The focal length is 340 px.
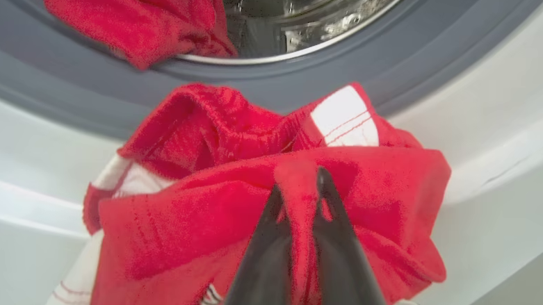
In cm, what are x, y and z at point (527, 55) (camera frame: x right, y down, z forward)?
(12.0, -4.5, 14.5)

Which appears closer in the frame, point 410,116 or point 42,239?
point 410,116

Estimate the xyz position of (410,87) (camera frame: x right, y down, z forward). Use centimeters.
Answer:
(6.8, -3.1, 15.9)

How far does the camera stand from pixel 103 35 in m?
0.187

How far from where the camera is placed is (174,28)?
0.198 meters

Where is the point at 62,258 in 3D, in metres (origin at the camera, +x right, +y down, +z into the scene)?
(-0.145, 0.074, 0.255)

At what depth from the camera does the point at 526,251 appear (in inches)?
10.12

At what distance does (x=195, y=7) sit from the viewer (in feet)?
0.683

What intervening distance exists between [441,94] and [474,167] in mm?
54

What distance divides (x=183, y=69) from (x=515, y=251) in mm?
281

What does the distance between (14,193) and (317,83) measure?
19.0 cm

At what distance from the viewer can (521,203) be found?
0.205 metres

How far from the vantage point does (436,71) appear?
0.497ft

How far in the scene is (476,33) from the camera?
0.443ft

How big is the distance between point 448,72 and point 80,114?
18.3 cm

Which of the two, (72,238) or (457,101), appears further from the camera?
(72,238)

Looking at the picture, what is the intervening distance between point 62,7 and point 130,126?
71mm

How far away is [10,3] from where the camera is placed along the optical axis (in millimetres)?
170

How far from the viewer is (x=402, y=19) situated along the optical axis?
6.52 inches

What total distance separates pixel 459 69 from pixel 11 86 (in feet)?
0.696

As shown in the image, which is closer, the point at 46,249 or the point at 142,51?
the point at 142,51
